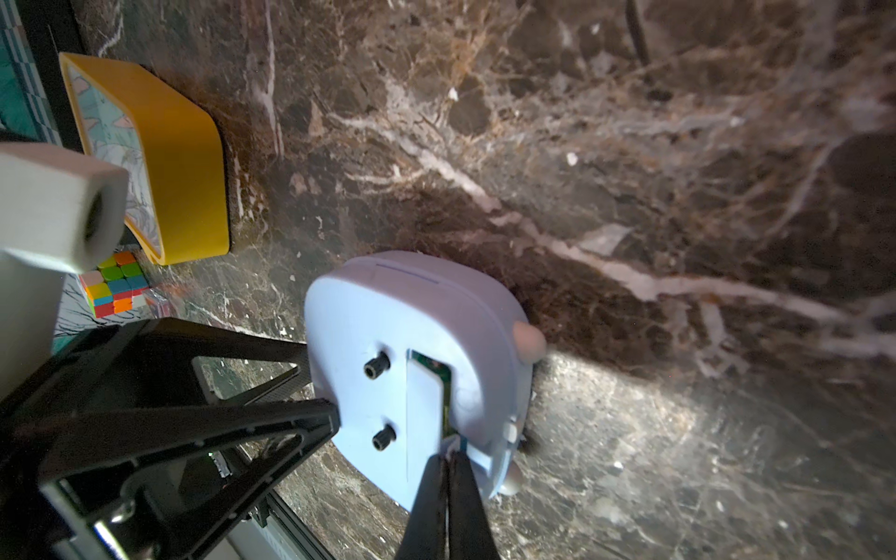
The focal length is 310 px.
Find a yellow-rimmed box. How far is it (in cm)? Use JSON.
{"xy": [144, 129], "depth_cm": 17.7}
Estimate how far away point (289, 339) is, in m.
0.232
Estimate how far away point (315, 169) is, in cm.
16.2
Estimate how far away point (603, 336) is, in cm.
10.3
